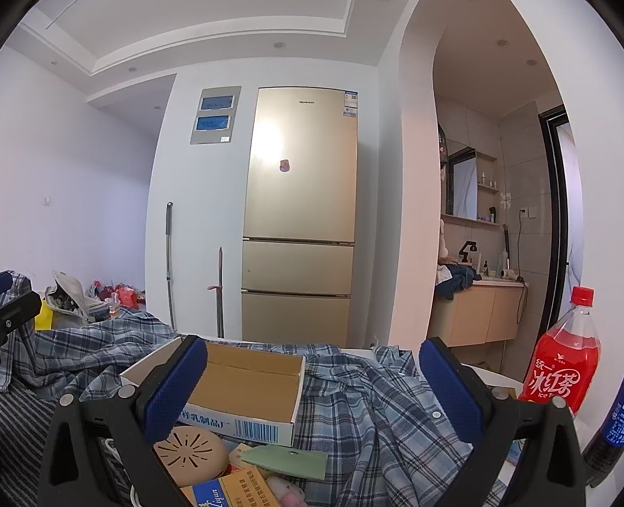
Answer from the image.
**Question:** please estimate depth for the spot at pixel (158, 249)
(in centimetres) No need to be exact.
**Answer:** Close to 164 cm.

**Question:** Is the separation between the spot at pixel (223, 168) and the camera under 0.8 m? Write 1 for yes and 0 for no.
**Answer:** 0

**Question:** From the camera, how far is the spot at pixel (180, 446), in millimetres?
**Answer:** It's roughly 162 mm from the lens.

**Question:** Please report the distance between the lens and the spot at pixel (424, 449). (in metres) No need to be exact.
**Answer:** Close to 0.19 m.

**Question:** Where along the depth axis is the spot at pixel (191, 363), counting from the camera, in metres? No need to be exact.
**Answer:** The camera is 0.09 m from the spot at pixel (191, 363).

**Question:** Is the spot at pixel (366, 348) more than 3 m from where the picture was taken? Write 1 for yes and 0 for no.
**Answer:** 0

